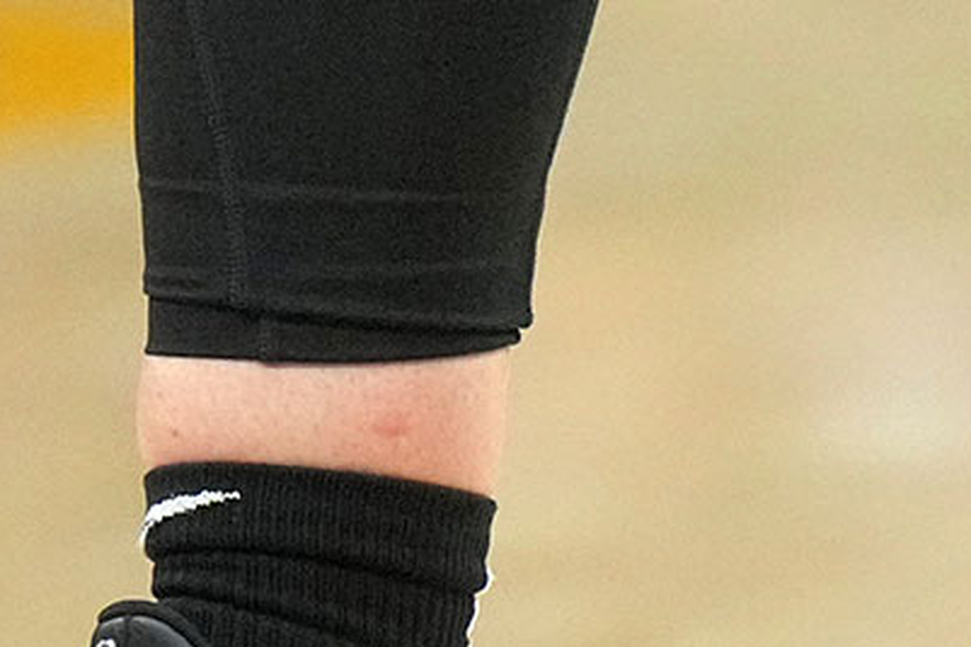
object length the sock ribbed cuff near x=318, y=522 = 0.10m
